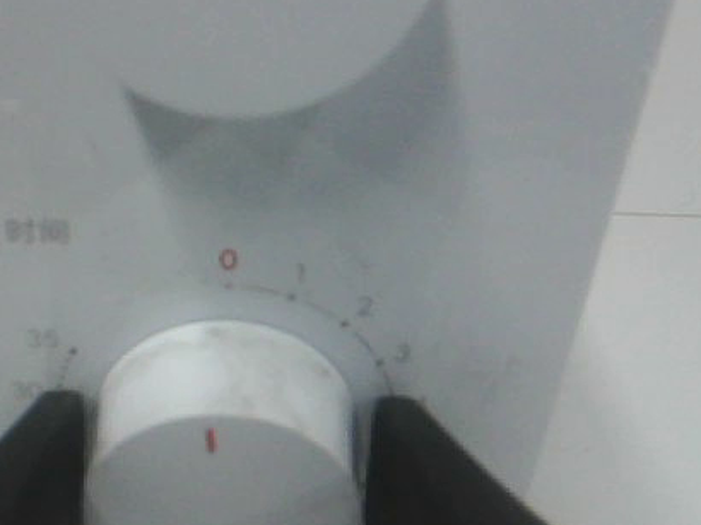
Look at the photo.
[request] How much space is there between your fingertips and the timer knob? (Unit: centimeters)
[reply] Around 1.7 cm.
